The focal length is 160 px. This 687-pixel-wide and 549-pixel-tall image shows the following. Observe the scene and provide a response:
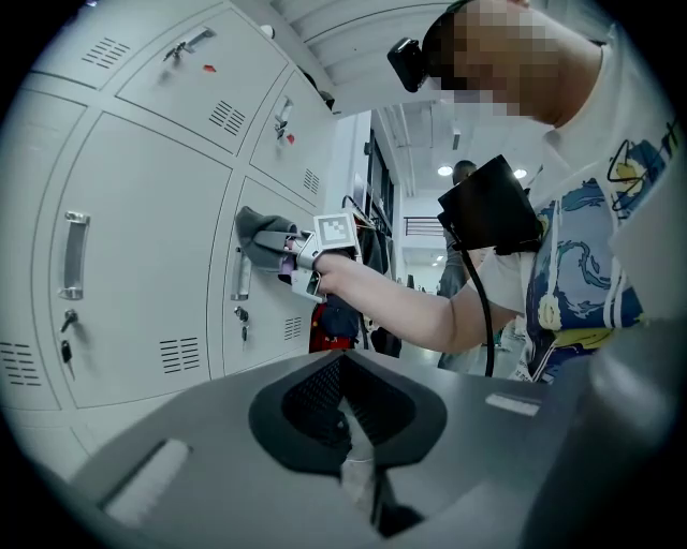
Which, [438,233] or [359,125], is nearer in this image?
[359,125]

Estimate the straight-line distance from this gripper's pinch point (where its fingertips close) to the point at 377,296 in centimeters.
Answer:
16.8

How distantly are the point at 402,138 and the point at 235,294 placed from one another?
524.1 centimetres

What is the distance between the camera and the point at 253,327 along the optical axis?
0.33 m

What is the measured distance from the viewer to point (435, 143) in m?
3.42

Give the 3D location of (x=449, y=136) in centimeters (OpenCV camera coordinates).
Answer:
(279.8, -357.0, 304.5)

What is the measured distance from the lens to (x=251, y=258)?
0.30 metres

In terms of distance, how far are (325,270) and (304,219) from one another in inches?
9.78

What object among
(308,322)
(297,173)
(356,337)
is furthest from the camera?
(356,337)

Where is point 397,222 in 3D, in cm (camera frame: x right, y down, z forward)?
(189.2, -171.4, 527.6)

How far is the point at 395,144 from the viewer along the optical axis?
3.77m

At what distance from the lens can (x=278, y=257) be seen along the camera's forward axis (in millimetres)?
291

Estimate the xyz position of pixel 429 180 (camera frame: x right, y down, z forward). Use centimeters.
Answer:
(313.7, -330.1, 496.5)

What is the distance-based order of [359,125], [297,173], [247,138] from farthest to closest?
[359,125], [297,173], [247,138]

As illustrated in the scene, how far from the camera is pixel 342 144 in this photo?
4.928ft

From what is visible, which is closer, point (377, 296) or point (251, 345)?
point (377, 296)

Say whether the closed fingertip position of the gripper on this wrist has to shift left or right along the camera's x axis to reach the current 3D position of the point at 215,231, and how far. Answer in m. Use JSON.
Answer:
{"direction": "left", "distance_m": 0.236}

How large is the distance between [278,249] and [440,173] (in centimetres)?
626.0

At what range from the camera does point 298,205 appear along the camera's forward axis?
1.403 feet

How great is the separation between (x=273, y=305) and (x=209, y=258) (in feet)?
0.61

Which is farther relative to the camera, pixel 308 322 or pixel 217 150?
pixel 308 322

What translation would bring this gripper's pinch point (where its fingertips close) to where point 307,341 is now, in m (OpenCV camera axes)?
(-0.126, 0.181, 0.405)

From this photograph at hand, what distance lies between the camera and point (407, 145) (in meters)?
3.71

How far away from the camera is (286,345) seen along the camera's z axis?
1.398ft

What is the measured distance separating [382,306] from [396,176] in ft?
18.66

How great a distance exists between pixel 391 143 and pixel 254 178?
4.81 metres

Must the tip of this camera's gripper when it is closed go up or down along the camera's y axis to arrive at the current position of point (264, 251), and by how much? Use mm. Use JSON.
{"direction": "up", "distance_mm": 94}
